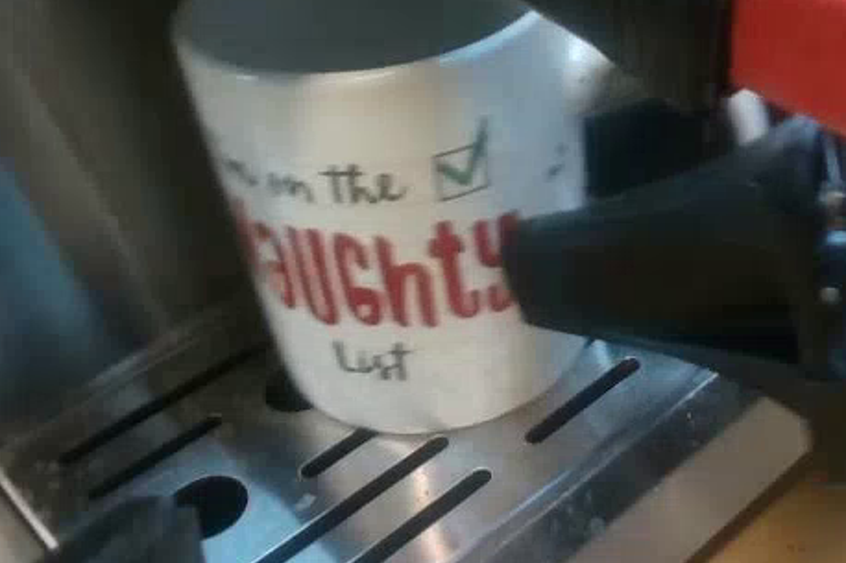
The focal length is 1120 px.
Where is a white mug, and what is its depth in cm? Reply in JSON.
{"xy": [383, 100], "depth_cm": 20.8}
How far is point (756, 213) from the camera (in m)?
0.184
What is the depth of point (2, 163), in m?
0.243
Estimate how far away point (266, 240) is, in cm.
22.5
